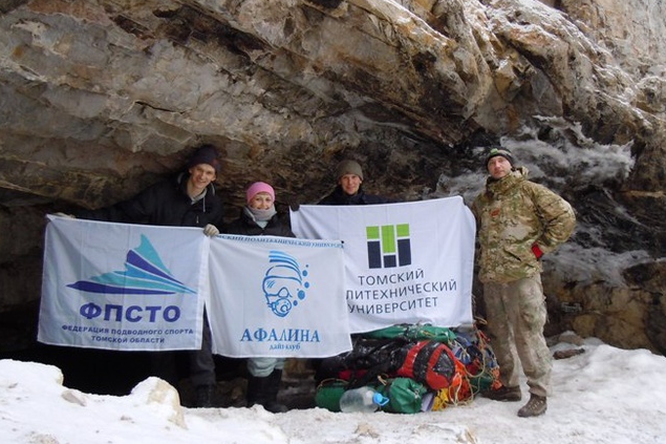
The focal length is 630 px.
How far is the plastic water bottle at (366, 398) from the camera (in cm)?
474.6
